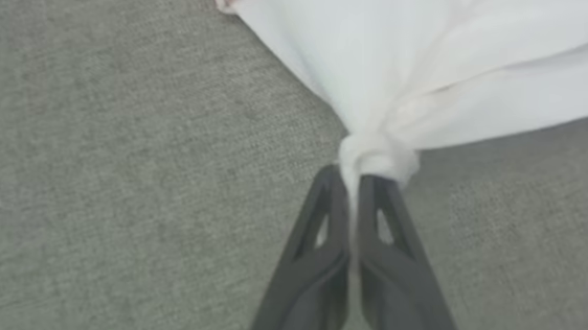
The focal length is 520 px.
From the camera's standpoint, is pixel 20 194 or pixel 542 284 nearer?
pixel 542 284

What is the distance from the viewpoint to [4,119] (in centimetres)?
16.9

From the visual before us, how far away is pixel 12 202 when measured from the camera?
0.16m

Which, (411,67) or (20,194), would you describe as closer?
(411,67)

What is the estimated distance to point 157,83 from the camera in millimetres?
165

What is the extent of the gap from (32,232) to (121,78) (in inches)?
1.99

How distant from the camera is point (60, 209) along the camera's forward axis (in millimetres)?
159

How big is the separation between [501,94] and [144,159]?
0.341 ft

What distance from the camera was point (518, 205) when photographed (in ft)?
0.46

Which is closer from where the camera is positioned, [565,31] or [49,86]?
[565,31]

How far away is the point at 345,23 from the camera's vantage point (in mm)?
146

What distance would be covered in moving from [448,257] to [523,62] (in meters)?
0.06

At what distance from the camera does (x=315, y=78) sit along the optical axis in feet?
0.48

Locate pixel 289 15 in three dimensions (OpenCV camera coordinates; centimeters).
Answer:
(-0.1, -4.5, 15.5)

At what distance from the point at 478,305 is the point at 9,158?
0.14m

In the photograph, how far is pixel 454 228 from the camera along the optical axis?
0.465 ft

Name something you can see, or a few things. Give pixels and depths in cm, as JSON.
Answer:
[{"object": "shirt", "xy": [465, 21], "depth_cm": 13.8}]

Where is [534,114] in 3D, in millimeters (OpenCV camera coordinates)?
(67, -14, 134)
